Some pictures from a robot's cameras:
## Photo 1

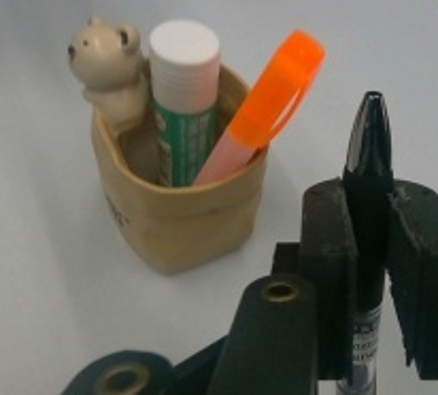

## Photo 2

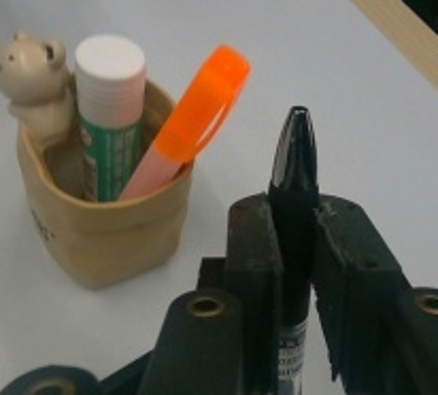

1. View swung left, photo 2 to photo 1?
yes
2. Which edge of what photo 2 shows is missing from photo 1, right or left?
right
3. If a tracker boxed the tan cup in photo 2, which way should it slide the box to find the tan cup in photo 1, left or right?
right
